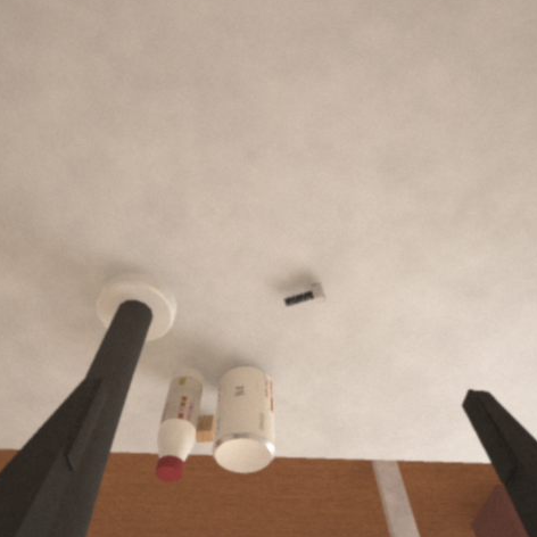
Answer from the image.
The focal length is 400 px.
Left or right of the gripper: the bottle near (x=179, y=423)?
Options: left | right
left
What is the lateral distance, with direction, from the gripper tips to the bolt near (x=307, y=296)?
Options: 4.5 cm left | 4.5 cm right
4.5 cm right
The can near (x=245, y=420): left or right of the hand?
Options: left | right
left
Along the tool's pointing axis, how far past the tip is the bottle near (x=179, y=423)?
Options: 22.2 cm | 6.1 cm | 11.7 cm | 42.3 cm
22.2 cm
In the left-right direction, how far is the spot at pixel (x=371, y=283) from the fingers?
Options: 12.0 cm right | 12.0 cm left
12.0 cm right
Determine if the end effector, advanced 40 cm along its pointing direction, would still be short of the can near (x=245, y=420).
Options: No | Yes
No
